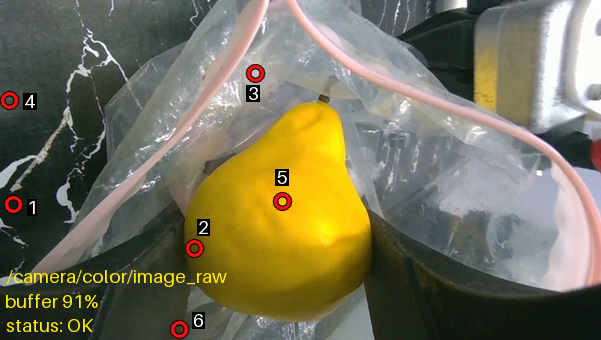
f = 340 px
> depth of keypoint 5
From where the picture was taken, keypoint 5 is about 0.109 m away.
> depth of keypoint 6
The picture puts keypoint 6 at a depth of 0.111 m.
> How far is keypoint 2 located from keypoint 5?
The real-world distance between keypoint 2 and keypoint 5 is approximately 0.033 m.
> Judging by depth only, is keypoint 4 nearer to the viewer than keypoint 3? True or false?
True.
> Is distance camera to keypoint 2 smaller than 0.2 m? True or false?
True.
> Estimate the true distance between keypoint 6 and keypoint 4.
In the real scene, keypoint 6 and keypoint 4 are separated by 0.098 m, point to point.
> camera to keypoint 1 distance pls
The camera depth at keypoint 1 is 0.122 m.
